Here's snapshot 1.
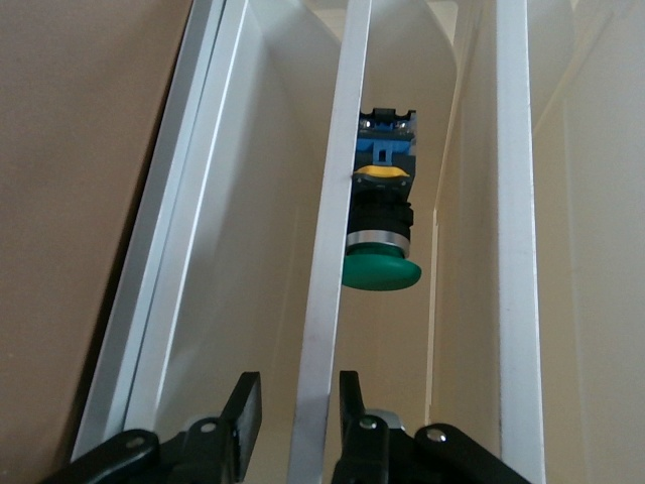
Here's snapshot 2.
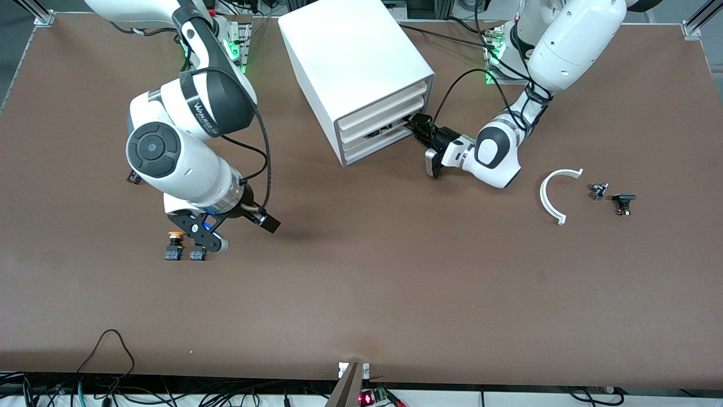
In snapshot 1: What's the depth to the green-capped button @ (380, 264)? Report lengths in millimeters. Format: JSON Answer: {"value_mm": 155}
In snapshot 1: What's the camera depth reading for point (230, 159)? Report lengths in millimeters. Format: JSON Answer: {"value_mm": 206}
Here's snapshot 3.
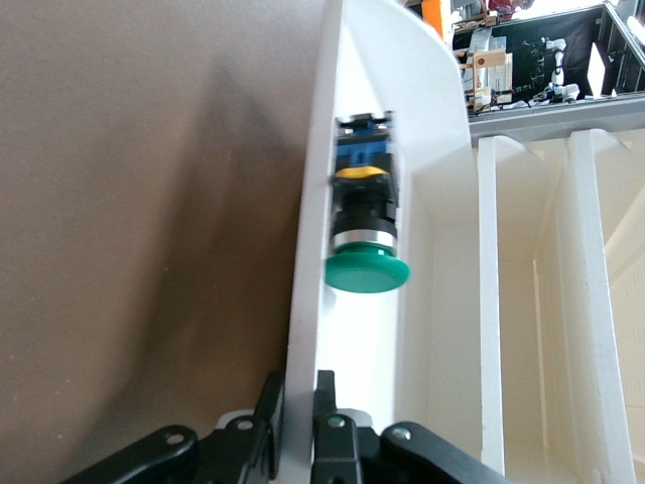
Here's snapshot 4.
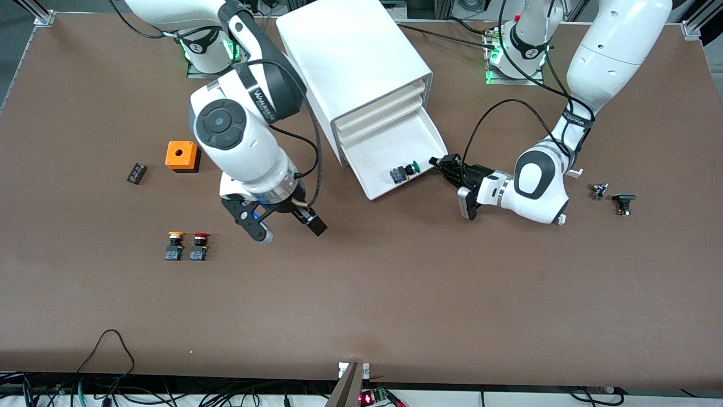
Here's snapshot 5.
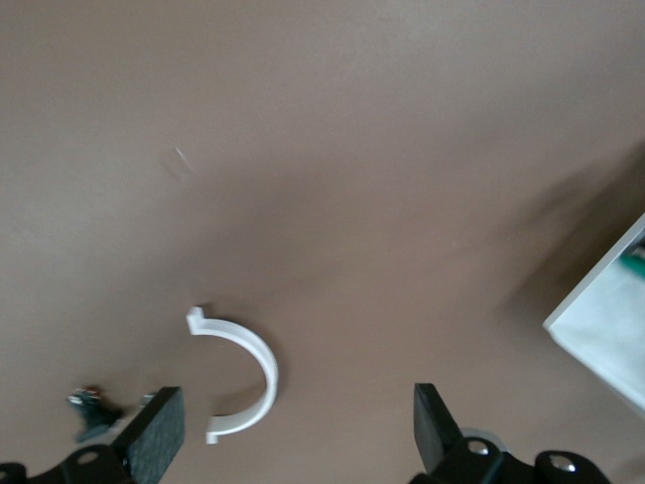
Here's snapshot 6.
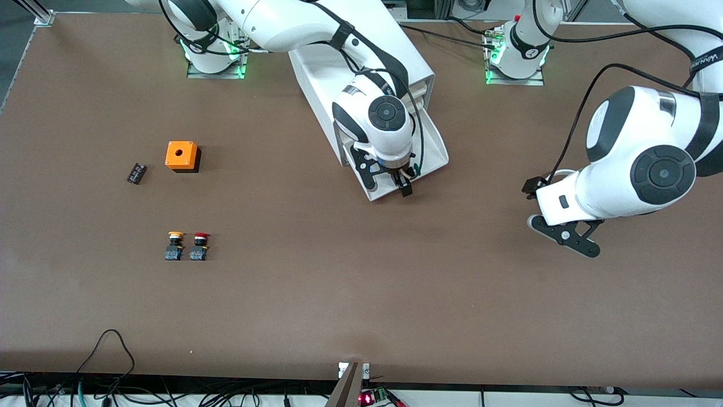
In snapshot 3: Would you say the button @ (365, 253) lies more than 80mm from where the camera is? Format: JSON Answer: {"value": true}
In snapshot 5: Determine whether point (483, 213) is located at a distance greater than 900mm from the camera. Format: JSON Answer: {"value": false}
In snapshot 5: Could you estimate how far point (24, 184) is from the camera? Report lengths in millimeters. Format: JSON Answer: {"value_mm": 412}
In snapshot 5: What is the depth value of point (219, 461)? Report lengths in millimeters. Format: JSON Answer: {"value_mm": 552}
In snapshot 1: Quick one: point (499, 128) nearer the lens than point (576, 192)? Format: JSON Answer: {"value": true}
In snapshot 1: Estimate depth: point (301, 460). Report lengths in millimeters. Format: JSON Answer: {"value_mm": 128}
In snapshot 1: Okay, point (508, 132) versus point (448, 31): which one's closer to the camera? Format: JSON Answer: {"value": "point (508, 132)"}
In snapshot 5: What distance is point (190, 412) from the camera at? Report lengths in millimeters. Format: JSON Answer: {"value_mm": 522}
